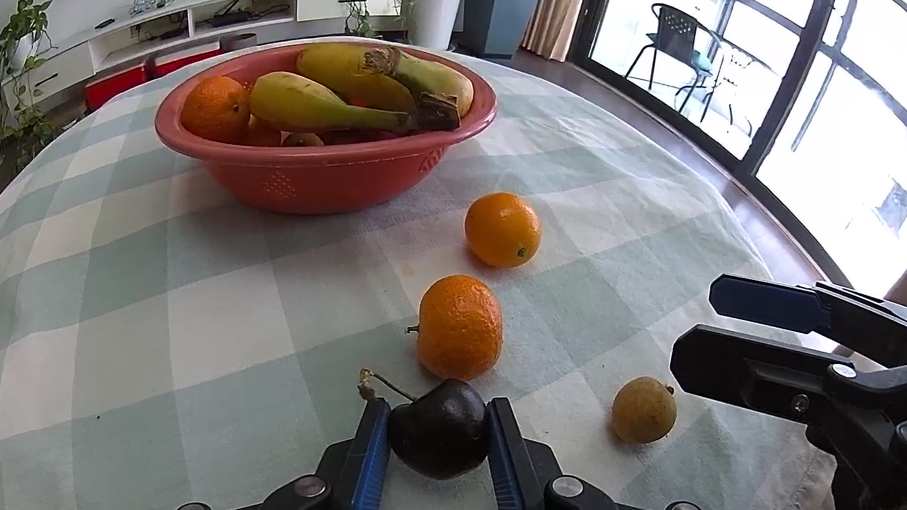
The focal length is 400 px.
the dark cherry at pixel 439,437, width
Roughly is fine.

3 centimetres.

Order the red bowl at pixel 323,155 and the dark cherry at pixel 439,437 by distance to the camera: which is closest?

The dark cherry.

